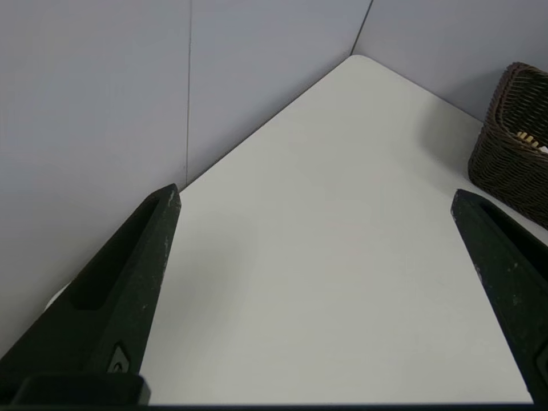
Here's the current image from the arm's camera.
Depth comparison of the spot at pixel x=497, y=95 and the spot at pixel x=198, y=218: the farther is the spot at pixel x=497, y=95.
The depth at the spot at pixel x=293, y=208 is 402 mm.
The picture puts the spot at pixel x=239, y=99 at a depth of 416 mm.
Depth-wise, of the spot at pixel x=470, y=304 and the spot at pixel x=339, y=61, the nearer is the spot at pixel x=470, y=304.
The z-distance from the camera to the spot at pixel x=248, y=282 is 340 mm.
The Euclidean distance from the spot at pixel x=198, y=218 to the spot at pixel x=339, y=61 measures 414 mm.
